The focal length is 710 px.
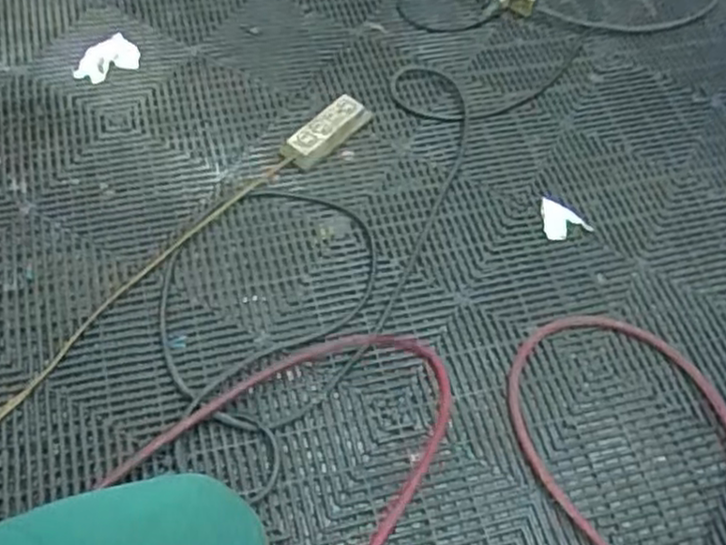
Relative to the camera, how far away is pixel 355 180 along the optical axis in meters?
1.089

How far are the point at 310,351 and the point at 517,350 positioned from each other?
28.1cm

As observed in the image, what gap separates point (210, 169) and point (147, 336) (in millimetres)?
293

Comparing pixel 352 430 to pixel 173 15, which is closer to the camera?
pixel 352 430

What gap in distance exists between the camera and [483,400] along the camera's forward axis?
0.923 m

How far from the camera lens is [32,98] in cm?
111.9

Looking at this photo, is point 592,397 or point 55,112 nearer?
point 592,397

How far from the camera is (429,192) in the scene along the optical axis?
3.554 ft

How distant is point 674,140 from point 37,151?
0.998m

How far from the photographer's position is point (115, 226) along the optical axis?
1.015 metres

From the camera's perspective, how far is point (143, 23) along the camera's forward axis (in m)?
1.254

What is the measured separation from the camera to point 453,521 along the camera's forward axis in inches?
32.54

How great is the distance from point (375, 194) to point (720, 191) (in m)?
0.549

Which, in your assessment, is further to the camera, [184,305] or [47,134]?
[47,134]

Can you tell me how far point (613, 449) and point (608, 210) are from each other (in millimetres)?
383

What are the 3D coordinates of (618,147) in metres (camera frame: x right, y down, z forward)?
(0.411, -0.198, 1.169)

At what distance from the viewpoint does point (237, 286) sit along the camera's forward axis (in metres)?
0.979

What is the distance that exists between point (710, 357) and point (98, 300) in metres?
0.834

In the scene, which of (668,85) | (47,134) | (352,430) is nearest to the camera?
(352,430)

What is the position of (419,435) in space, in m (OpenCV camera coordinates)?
(0.071, 0.206, 0.879)

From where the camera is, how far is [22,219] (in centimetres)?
100.7

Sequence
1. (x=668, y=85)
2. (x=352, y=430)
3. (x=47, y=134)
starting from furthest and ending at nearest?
(x=668, y=85) > (x=47, y=134) > (x=352, y=430)

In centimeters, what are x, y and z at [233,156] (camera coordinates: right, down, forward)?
(-20.1, -17.6, 110.5)
